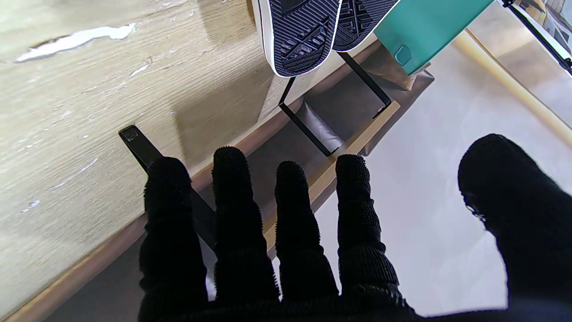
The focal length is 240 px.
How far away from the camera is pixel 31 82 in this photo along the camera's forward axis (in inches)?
5.01

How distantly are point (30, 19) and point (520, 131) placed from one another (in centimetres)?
107.6

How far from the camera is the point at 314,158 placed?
0.561 meters

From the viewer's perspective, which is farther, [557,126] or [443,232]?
[557,126]

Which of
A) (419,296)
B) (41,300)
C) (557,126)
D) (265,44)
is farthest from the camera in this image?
(557,126)

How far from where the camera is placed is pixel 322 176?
271mm

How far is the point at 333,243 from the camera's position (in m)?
0.502

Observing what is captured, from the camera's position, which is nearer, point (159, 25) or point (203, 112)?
point (159, 25)

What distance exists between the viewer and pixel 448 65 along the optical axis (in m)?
0.815

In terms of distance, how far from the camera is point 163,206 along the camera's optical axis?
8.5 cm

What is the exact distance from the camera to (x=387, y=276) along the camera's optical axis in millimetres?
88

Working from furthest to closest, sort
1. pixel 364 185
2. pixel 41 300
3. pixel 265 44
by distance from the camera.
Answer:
1. pixel 41 300
2. pixel 265 44
3. pixel 364 185

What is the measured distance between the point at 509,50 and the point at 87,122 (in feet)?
4.096

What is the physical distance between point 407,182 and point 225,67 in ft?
1.702

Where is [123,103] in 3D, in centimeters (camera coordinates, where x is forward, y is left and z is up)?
(18.9, 13.1, 4.3)

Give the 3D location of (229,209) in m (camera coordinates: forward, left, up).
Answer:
(0.090, 0.023, -0.018)

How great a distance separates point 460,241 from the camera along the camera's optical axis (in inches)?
22.25

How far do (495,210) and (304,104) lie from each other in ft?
1.869

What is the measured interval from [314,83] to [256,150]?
0.727ft

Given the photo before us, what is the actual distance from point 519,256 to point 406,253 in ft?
1.780

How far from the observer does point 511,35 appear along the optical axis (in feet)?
3.036

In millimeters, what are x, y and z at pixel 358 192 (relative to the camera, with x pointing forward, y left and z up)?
(109, -30, -15)

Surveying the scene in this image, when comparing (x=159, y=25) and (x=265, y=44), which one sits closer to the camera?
(x=159, y=25)
